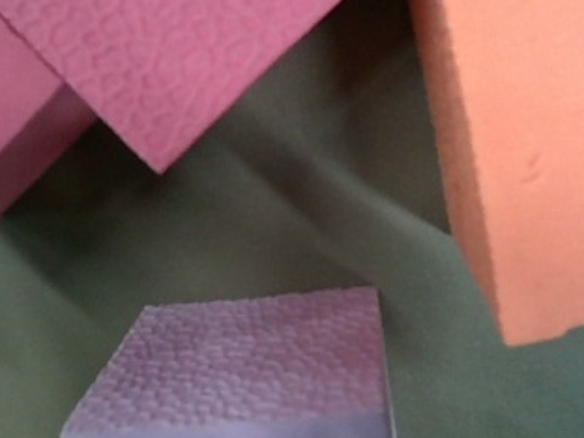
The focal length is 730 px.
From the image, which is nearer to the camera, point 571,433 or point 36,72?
point 36,72

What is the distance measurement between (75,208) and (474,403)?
0.11 meters

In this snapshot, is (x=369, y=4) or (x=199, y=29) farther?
(x=369, y=4)

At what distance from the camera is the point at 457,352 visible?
18.3 centimetres

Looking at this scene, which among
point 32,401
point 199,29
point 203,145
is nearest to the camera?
point 199,29

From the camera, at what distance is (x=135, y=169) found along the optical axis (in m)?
0.18

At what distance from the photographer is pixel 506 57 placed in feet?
0.34

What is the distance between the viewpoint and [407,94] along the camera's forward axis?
166 mm

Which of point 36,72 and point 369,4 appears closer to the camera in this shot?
point 36,72

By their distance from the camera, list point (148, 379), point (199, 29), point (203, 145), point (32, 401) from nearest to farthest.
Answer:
point (199, 29) → point (148, 379) → point (203, 145) → point (32, 401)

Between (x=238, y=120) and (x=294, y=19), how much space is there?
6.7cm

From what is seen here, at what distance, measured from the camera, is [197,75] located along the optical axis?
0.359 ft

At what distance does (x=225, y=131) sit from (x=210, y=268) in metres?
0.04

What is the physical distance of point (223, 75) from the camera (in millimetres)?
109

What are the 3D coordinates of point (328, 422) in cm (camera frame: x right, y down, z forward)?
(0.6, 3.4, 12.3)

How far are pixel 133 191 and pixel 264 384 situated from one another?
6.5 cm

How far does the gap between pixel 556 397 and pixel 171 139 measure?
0.13 m

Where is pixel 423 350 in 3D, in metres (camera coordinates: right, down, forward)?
(0.033, 0.033, 0.184)

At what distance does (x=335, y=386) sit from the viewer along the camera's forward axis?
5.22 inches

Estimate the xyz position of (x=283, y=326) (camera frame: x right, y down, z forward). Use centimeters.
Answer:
(-0.2, 2.4, 16.3)

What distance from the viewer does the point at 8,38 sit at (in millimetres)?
110

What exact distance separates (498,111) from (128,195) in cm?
10.1

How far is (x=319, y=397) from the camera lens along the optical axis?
130mm
